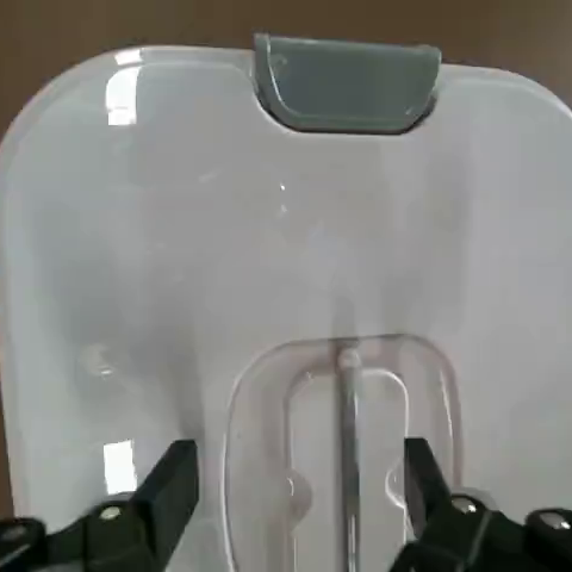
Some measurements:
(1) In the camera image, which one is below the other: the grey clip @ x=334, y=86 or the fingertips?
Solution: the fingertips
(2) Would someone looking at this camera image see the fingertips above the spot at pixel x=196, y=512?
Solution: yes
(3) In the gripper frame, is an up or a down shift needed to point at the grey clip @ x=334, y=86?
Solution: up
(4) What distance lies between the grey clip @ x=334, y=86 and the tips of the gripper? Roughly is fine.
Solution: 12 cm
